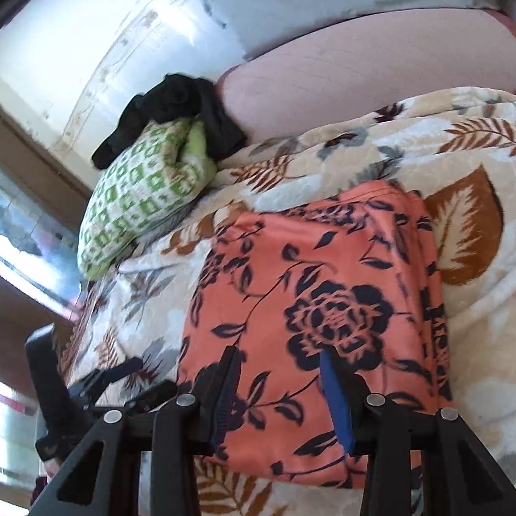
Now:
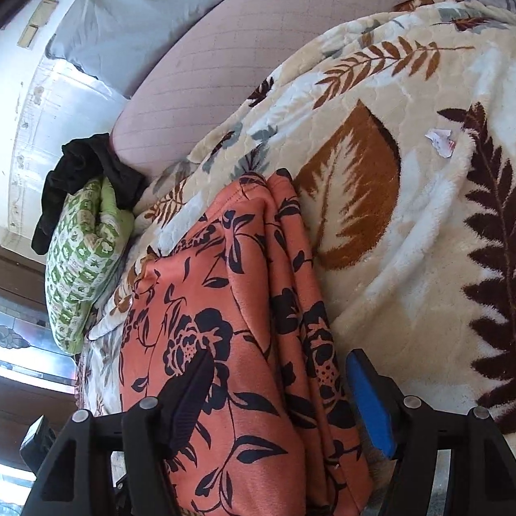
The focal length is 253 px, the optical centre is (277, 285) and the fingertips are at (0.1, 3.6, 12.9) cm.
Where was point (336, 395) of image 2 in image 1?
[446, 375]
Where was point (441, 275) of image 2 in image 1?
out of view
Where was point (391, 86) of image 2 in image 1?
[507, 164]
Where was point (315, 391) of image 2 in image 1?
[433, 368]
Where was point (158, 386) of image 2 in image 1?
[266, 338]
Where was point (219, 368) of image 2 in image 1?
[374, 338]
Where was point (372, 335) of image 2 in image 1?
[468, 338]
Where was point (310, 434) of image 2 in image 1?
[431, 401]
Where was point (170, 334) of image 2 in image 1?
[301, 293]
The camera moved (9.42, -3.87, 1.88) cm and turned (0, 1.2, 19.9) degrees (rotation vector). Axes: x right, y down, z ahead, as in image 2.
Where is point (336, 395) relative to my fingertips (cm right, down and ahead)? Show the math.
Match in image 1: (446, 375)
Lens distortion: too large to triangulate
Depth ≈ 12.0 cm
Right of the camera ≈ 3.1 cm
Down from the camera ≈ 5.8 cm
From the fingertips = (right, down, depth) - fingertips = (3.1, 5.8, 12.0) - (0.1, 3.6, 12.9) = (3.0, 2.2, -0.9) cm
Between the fingers? maybe
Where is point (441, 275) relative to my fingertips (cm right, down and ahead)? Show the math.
Match in image 1: out of view, so can't triangulate
Depth ≈ 11.6 cm
Right of the camera ≈ 8.9 cm
Down from the camera ≈ -0.5 cm
From the fingertips = (right, down, depth) - fingertips = (8.9, -0.5, 11.6) - (0.1, 3.6, 12.9) = (8.8, -4.1, -1.3) cm
Between the fingers? no
